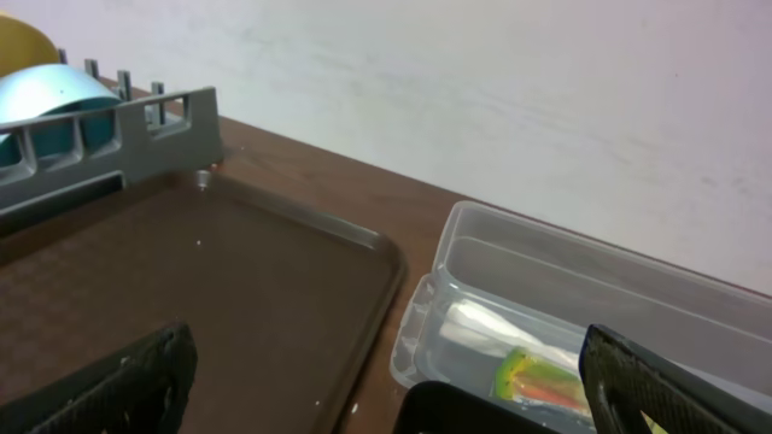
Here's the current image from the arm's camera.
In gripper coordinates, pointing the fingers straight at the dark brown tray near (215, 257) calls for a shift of 157 millimetres to the left and 115 millimetres down.
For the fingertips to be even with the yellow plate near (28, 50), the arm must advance 289 millimetres.
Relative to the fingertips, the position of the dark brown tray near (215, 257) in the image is higher.
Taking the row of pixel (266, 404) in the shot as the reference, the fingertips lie above it.
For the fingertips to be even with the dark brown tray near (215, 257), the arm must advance 240 millimetres.
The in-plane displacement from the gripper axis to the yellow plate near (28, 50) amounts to 307 millimetres to the left and 62 millimetres up.
